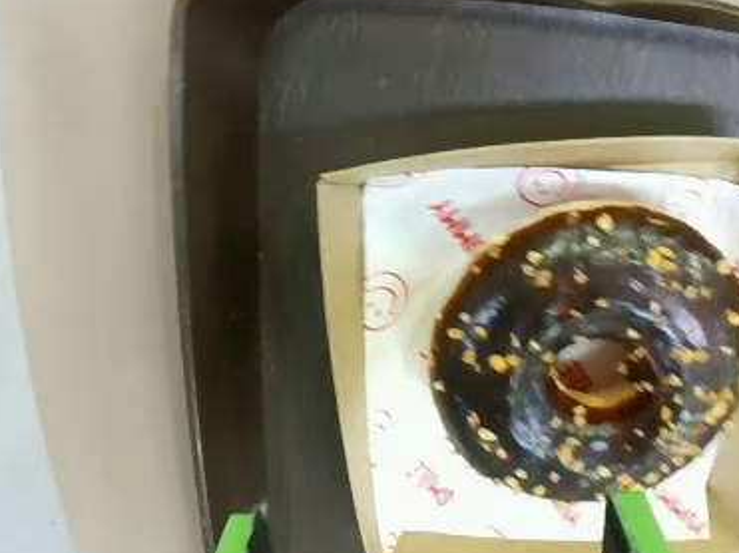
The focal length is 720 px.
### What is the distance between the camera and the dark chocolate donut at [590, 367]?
7.5 in

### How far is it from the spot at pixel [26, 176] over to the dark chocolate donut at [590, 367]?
7.3 in

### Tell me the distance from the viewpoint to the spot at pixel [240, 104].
7.8 in

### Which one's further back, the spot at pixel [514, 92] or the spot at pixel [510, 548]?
the spot at pixel [510, 548]

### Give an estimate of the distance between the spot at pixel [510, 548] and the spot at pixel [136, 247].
6.3 in

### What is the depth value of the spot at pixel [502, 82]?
7.8 in

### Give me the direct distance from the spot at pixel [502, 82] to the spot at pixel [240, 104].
2.9 in

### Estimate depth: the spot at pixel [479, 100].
7.9 in

